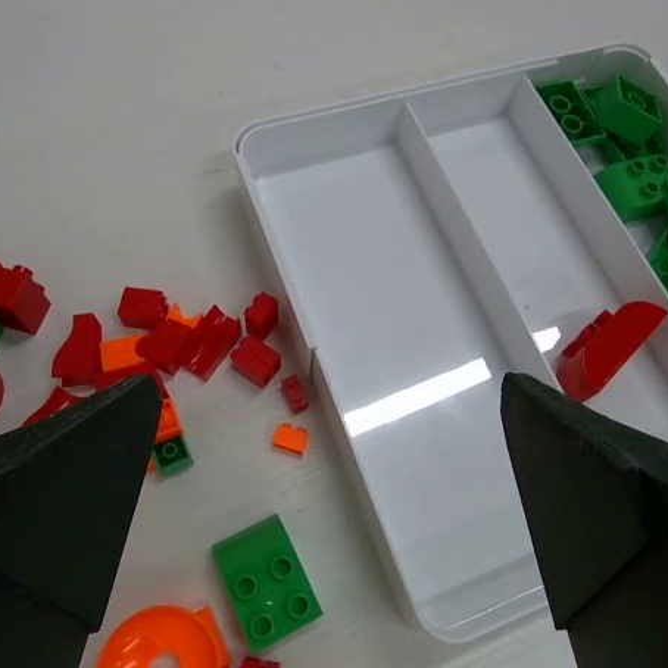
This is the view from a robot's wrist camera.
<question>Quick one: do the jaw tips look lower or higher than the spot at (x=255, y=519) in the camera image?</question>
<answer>higher</answer>
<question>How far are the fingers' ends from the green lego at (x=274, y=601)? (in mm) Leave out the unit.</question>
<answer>129</answer>
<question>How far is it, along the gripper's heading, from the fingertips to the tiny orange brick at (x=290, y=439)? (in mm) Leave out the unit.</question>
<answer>49</answer>
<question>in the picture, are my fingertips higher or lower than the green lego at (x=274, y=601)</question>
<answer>higher</answer>
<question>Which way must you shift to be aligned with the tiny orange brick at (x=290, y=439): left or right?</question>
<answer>left</answer>
